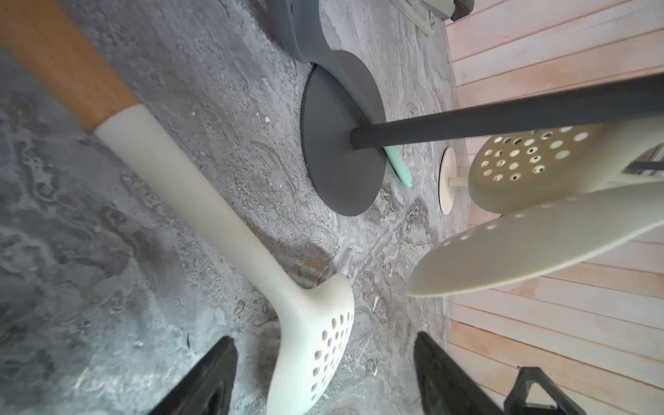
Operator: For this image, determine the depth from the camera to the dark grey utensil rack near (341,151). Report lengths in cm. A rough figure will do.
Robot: I'd estimate 20cm.
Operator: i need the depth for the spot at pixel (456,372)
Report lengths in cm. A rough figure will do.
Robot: I'd estimate 7cm.
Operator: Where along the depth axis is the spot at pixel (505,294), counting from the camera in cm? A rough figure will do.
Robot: I'd say 69cm.
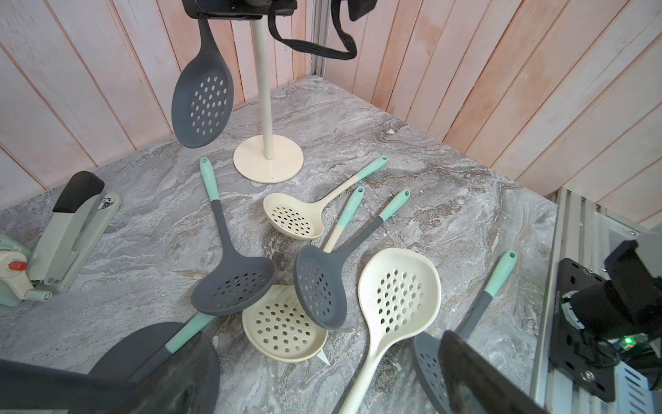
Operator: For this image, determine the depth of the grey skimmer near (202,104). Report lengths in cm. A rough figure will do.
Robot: I'd estimate 26cm.
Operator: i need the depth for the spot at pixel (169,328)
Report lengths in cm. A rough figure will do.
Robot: I'd estimate 28cm.
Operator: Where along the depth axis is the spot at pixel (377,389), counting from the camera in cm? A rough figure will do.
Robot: I'd say 27cm.
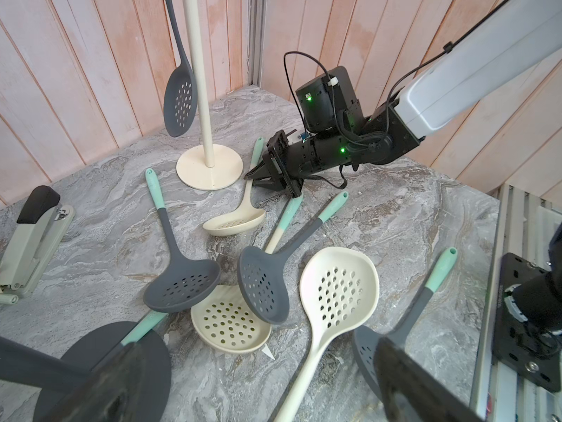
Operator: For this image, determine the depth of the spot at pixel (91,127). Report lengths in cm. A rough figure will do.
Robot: I'd estimate 45cm.
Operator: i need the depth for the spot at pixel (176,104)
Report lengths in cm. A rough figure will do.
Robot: I'd estimate 34cm.
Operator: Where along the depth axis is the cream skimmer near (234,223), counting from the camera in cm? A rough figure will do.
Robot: I'd say 40cm.
